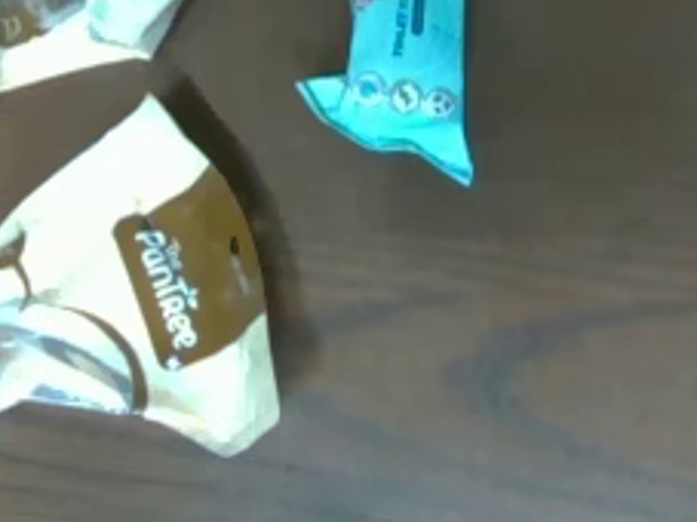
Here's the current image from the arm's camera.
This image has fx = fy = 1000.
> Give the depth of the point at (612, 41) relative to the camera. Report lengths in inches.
17.4 inches
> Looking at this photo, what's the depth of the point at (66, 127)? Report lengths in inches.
18.2 inches
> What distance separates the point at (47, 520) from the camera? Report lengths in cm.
43.4 centimetres
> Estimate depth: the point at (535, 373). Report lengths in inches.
16.7 inches
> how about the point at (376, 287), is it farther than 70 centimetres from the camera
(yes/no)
no
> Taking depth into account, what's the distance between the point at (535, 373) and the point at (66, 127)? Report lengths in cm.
24.1 centimetres
